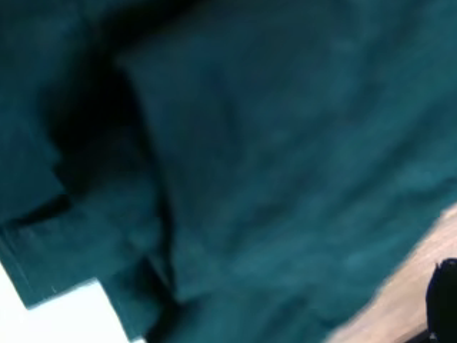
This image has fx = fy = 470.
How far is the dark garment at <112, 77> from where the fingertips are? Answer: 7.7 centimeters
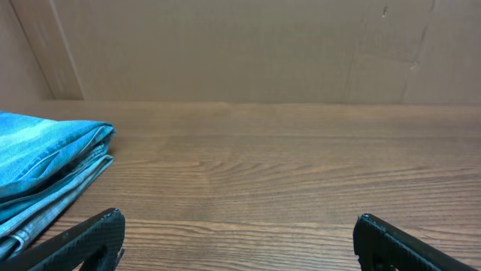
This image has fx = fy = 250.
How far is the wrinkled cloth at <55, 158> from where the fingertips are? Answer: 29.6 centimeters
